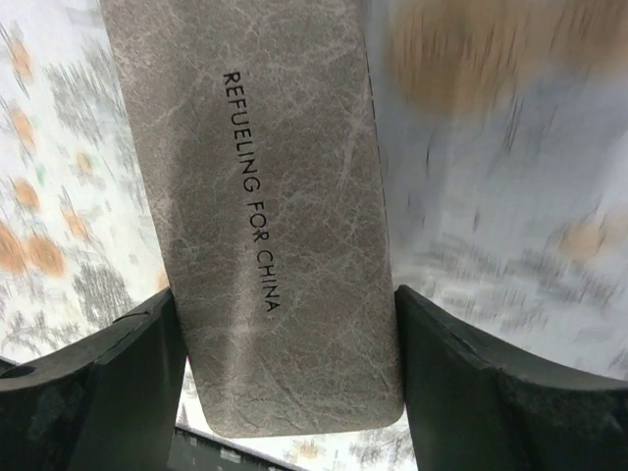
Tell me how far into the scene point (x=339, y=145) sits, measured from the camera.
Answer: I'd estimate 10.7 cm.
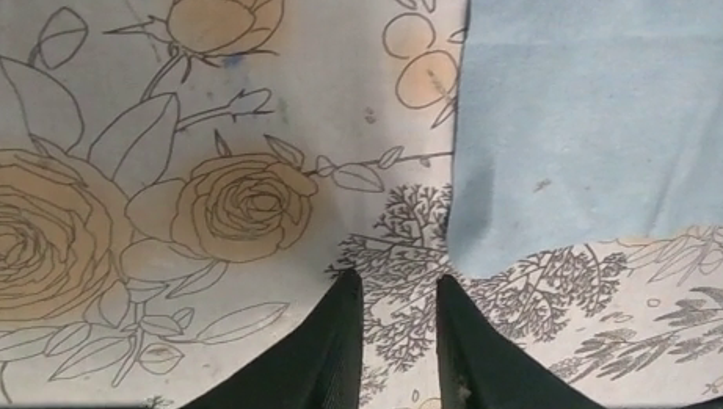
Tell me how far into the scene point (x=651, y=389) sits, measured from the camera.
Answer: I'd estimate 22.3 cm.
